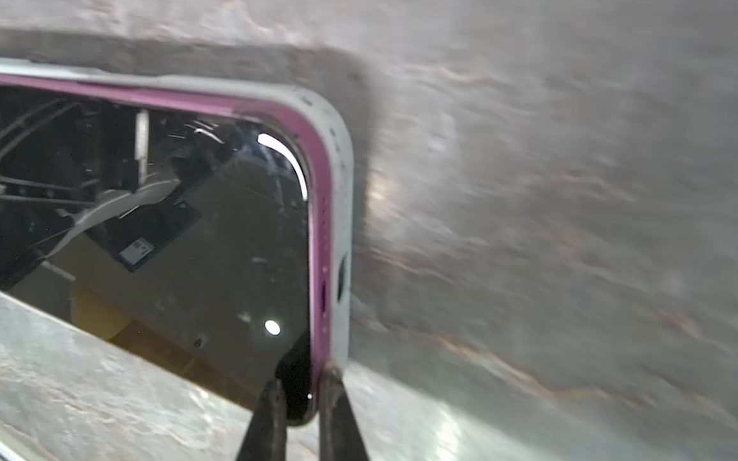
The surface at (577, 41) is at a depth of 2.7 in.
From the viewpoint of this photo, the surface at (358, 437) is 3.3 in away.
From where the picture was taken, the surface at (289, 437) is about 5.3 in away.
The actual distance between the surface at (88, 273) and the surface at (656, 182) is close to 5.1 in.
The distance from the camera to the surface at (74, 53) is 3.7 in.
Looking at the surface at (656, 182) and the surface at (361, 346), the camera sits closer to the surface at (656, 182).
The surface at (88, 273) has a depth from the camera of 4.4 in.
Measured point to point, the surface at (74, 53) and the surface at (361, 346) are 3.9 in apart.
